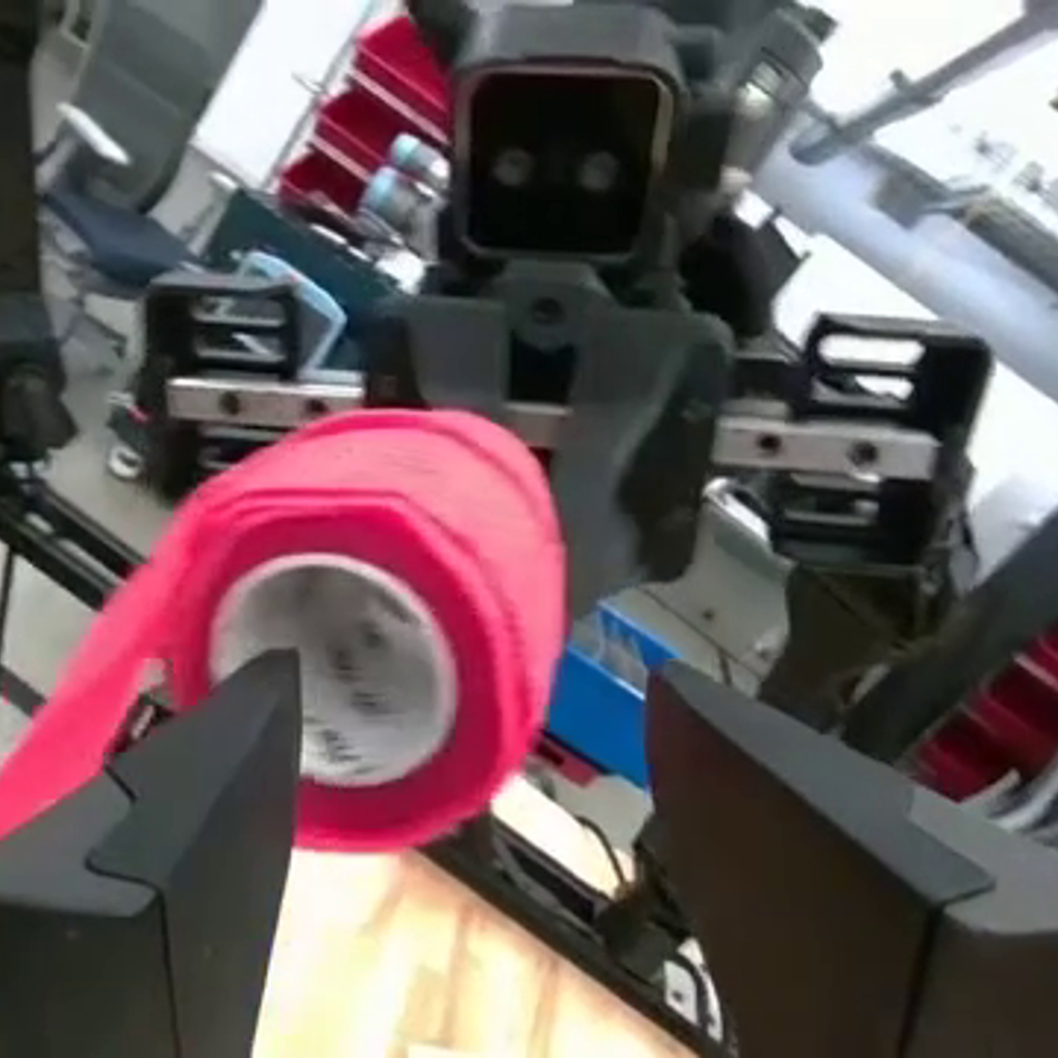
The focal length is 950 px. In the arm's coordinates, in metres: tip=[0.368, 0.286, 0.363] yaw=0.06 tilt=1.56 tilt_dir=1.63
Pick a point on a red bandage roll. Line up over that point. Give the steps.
Red bandage roll: pixel (362, 553)
Where the gripper would land: (481, 695)
Offset right in the image ≈ -0.020 m
Offset up in the image ≈ 0.002 m
Image right, in the arm's axes = (cos(yaw), sin(yaw)) = (cos(0.06), sin(0.06)) = (0.998, 0.060)
Image up, in the arm's axes = (-sin(yaw), cos(yaw)) = (-0.060, 0.998)
Move = offset right × image right + offset up × image up = -0.020 × (0.998, 0.060) + 0.002 × (-0.060, 0.998) = (-0.020, 0.001) m
New position = tip + move = (0.368, 0.286) + (-0.020, 0.001) = (0.348, 0.287) m
Distance to move = √((-0.020)² + 0.001²) = 0.02002 m
Lined up already (within 0.02 m)? 0.02002 ≥ 0.02, so no
